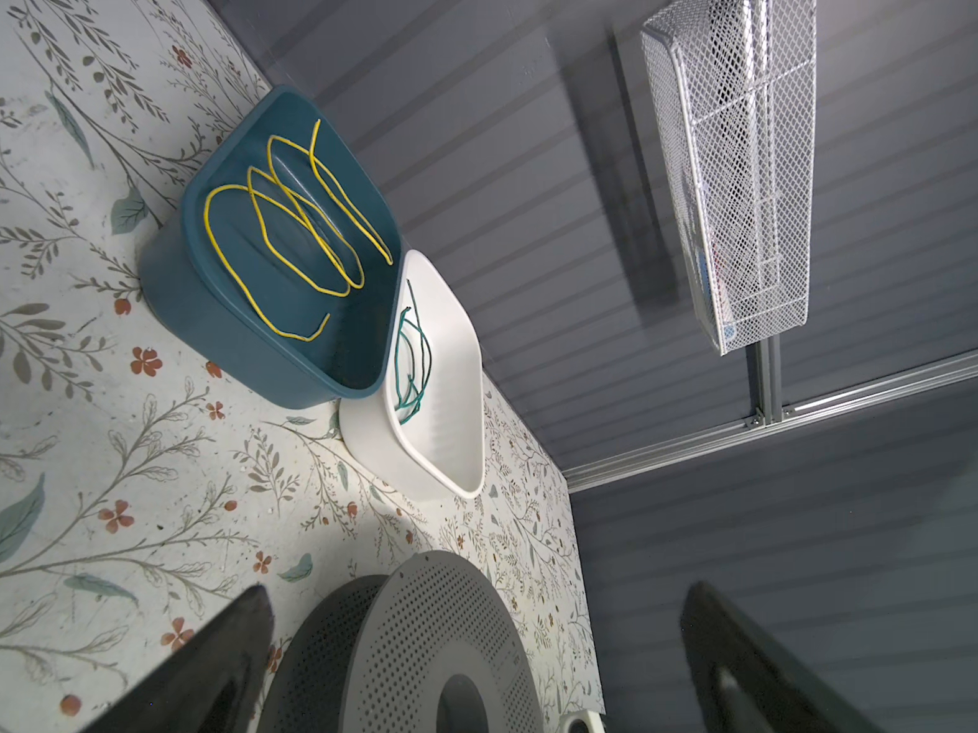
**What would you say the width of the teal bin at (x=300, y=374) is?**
16.4 cm

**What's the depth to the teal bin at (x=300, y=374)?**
26.9 cm

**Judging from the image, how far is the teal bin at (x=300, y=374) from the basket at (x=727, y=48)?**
41.3 cm

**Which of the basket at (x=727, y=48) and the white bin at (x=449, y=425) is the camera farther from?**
The white bin

